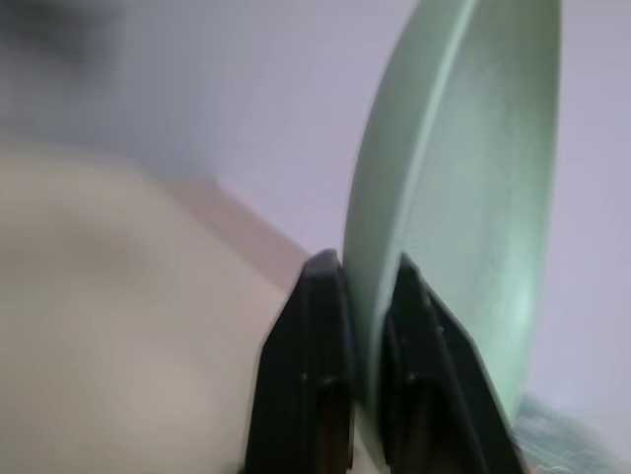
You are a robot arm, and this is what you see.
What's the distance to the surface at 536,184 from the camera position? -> 189mm
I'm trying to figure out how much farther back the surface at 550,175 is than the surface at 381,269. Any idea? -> 125mm
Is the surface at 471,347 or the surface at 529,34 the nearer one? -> The surface at 471,347
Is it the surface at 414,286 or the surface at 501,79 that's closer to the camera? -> The surface at 414,286
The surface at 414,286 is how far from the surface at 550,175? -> 164mm
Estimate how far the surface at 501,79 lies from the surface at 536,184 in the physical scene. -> 64mm
